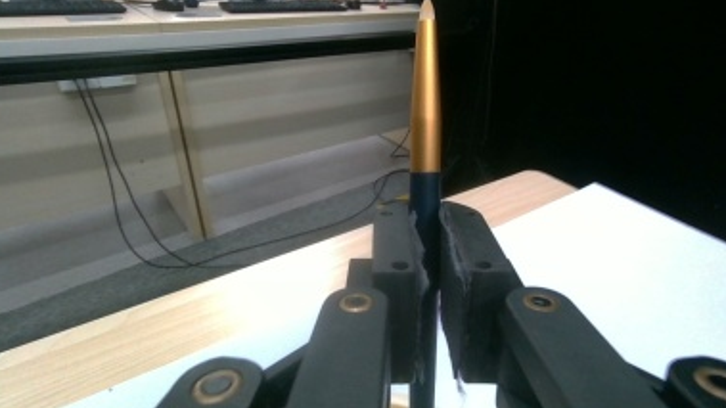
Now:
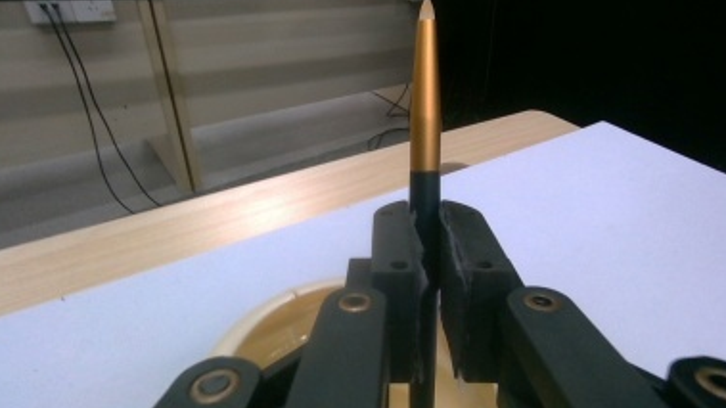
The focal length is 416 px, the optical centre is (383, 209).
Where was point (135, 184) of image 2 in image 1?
[147, 232]
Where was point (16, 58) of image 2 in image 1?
[44, 122]
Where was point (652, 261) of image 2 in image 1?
[645, 332]
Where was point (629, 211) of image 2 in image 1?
[623, 279]
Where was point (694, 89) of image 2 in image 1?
[685, 136]
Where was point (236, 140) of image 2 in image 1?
[246, 187]
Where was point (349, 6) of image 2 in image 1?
[353, 59]
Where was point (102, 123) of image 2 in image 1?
[120, 177]
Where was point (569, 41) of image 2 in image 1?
[564, 90]
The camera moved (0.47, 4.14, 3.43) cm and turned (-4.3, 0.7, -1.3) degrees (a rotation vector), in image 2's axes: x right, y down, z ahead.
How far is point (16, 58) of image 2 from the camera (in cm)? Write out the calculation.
Same point in image 1: (44, 122)
Lens distortion: small
Corrected for the turn = (44, 122) rotated by (4.3, -0.7, 1.3) degrees = (31, 80)
Shift in y = 80 - 58 = 22 px
Pixels from centre = 80 - 209 = -129 px
Depth = (focal length × move down - pixels from centre × move ahead) / shift = (416 × 4.14 - (-129) × 3.43) / 22 = (1722.24 - (-442.47)) / 22 = 2164.71 / 22 = 98.4 cm
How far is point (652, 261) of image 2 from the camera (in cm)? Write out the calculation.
Same point in image 1: (645, 332)
Lens distortion: small
Corrected for the turn = (645, 332) rotated by (4.3, -0.7, 1.3) degrees = (631, 304)
Shift in y = 304 - 261 = 43 px
Pixels from centre = 304 - 209 = 95 px
Depth = (focal length × move down - pixels from centre × move ahead) / shift = (416 × 4.14 - 95 × 3.43) / 43 = (1722.24 - 325.85) / 43 = 1396.39 / 43 = 32.5 cm
